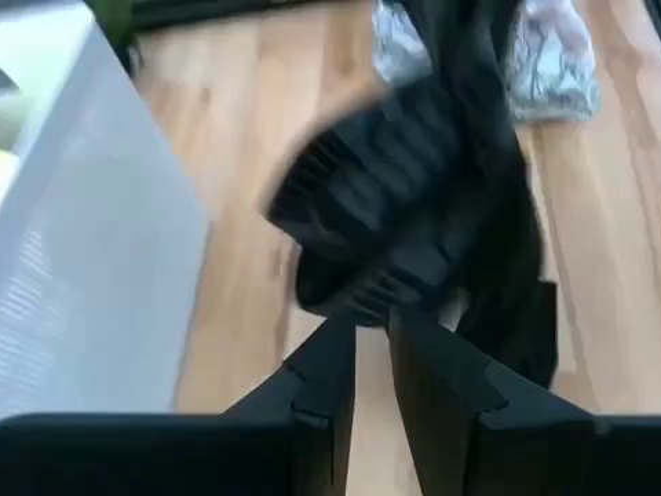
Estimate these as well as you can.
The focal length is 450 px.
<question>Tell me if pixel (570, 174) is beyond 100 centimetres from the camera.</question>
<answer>no</answer>
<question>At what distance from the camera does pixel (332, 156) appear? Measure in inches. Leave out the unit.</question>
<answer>7</answer>
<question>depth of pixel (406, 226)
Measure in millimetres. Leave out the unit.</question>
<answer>184</answer>
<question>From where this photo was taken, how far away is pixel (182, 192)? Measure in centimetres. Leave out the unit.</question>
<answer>40</answer>
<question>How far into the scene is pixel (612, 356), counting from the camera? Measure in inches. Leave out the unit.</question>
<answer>13</answer>
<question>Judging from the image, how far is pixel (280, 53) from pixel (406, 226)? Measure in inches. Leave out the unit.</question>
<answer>19</answer>
